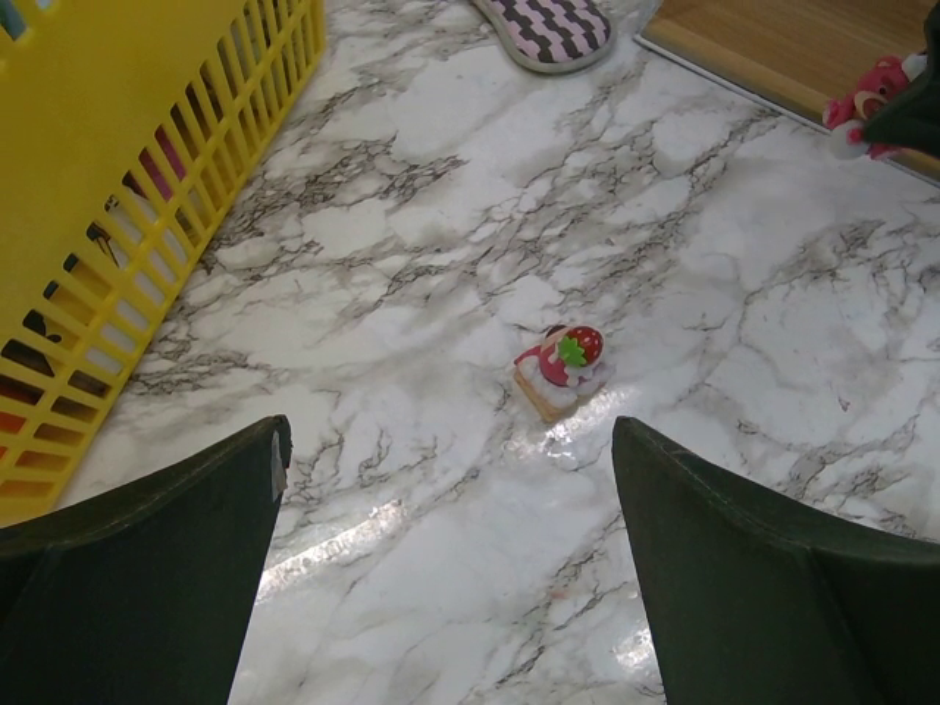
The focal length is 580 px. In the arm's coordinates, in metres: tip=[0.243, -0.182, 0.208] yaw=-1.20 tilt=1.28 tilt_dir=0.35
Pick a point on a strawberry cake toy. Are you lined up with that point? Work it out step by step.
Strawberry cake toy: pixel (563, 370)
Spot straight below the gripper: (444, 527)
Error right in the image ~ 0.061 m
Error up in the image ~ 0.075 m
Image right, in the arm's axes = (cos(yaw), sin(yaw)) = (cos(-1.20), sin(-1.20)) = (0.362, -0.932)
Image up, in the arm's axes = (-sin(yaw), cos(yaw)) = (0.932, 0.362)
Move = error right * image right + error up * image up = 0.061 * (0.362, -0.932) + 0.075 * (0.932, 0.362) = (0.092, -0.030) m
New position = tip + move = (0.243, -0.182) + (0.092, -0.030) = (0.335, -0.212) m
Distance to move = sqrt(0.092**2 + (-0.030)**2) = 0.097 m
Lined up (within 0.02 m)? 0.097 >= 0.02, so no
